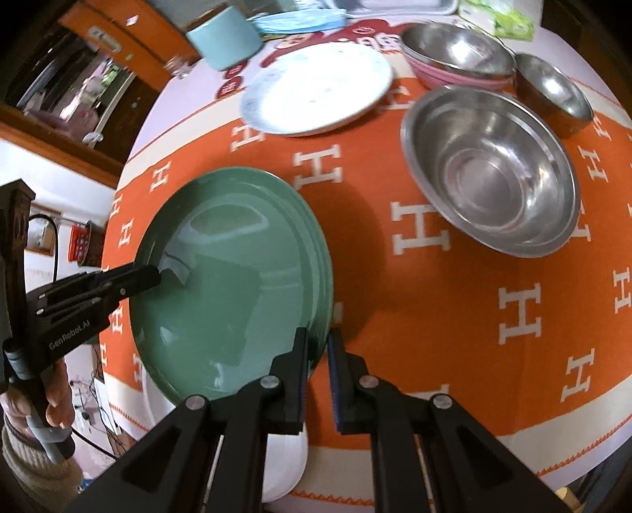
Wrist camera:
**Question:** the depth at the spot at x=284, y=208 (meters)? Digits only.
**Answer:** 0.143

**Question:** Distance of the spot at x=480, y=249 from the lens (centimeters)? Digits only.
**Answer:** 15.8

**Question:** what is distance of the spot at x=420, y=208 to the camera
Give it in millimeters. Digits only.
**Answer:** 178

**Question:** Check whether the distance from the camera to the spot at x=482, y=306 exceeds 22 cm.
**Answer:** nope

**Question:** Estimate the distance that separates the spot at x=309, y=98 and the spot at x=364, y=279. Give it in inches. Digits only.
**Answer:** 8.5

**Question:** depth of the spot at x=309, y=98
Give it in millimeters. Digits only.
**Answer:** 228

